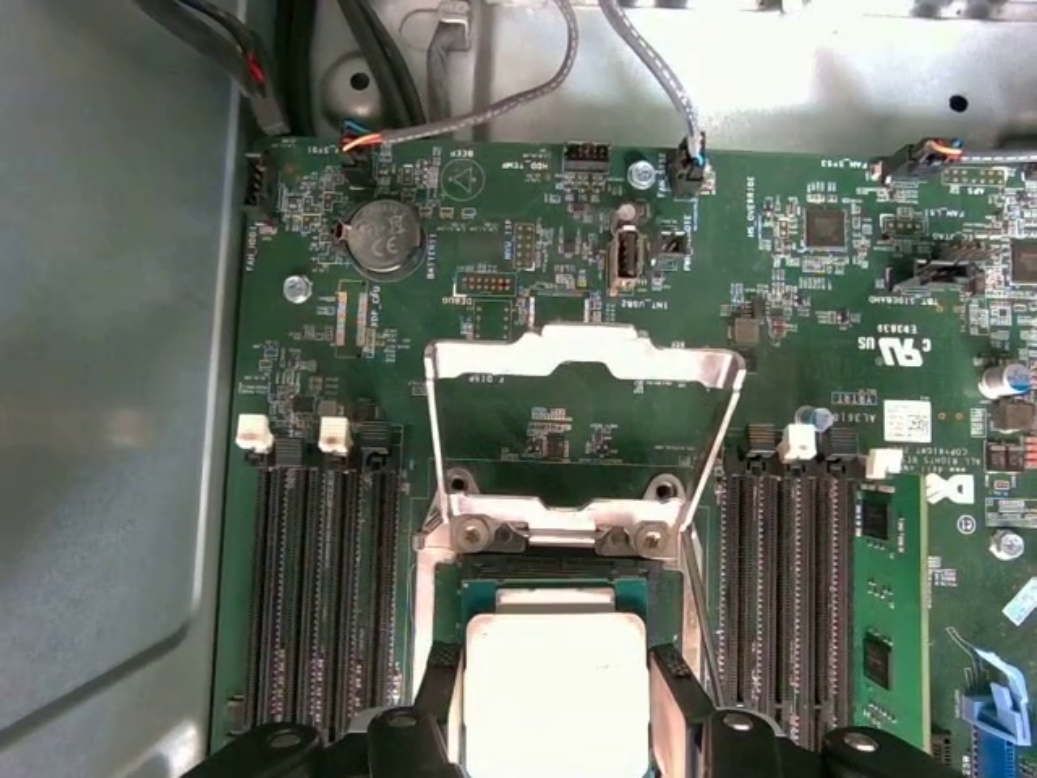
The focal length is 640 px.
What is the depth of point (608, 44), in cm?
19.8
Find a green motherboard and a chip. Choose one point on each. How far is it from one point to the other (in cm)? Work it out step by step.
Green motherboard: pixel (869, 299), depth ≈ 17.7 cm
Chip: pixel (827, 222), depth ≈ 17.9 cm
Gap in the image plane ≈ 2.4 cm
Depth gap = 17.9 - 17.7 = 0.2 cm
Distance = √(gap in the image plane² + depth gap²) = √(2.4² + 0.2²) = 2.4 cm
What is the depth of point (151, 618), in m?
0.144
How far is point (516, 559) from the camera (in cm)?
16.4
